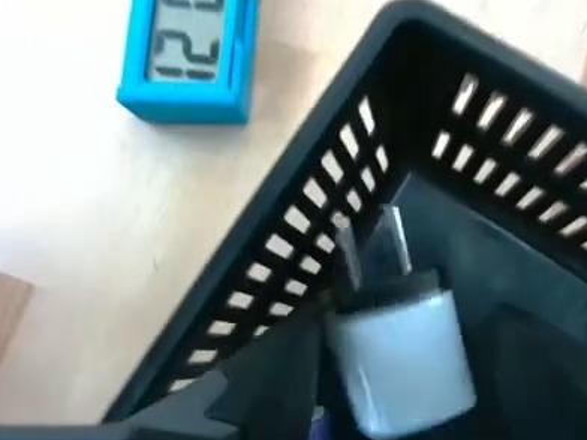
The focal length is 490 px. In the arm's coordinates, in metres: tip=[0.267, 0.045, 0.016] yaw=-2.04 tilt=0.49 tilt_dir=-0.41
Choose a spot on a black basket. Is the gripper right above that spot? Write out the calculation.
Black basket: pixel (577, 223)
Going straight down, the gripper lands at: (408, 322)
Error right in the picture: about 0.047 m
Error up in the picture: about 0.025 m
Picture right, in the arm's axes = (cos(yaw), sin(yaw)) = (cos(-2.04), sin(-2.04)) = (-0.452, -0.892)
Picture up, in the arm's axes = (-sin(yaw), cos(yaw)) = (0.892, -0.452)
Move = error right * picture right + error up * picture up = 0.047 * (-0.452, -0.892) + 0.025 * (0.892, -0.452) = (0.001, -0.053) m
Goal = tip + move = (0.267, 0.045) + (0.001, -0.053) = (0.268, -0.008) m
Length of the move = sqrt(0.001^2 + (-0.053)^2) = 0.053 m
Lined up (within 0.02 m)? 0.053 >= 0.02, so no
